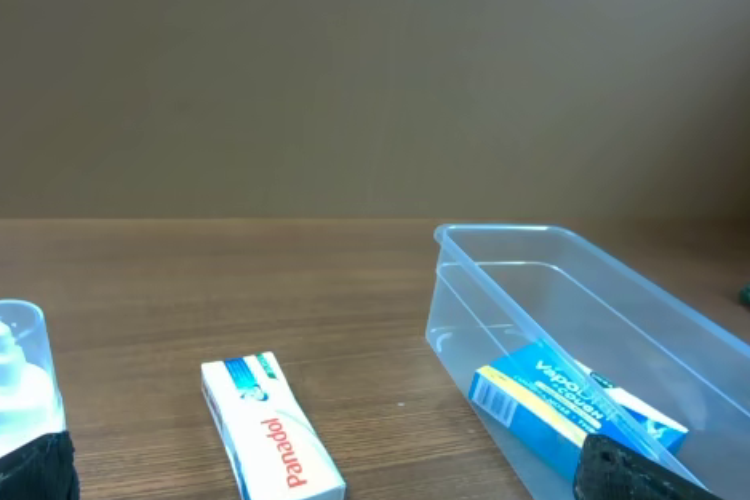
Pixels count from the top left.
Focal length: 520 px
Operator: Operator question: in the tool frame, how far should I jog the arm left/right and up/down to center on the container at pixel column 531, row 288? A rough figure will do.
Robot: 7 in right / 5 in down
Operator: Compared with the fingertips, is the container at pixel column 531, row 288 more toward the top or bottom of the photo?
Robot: top
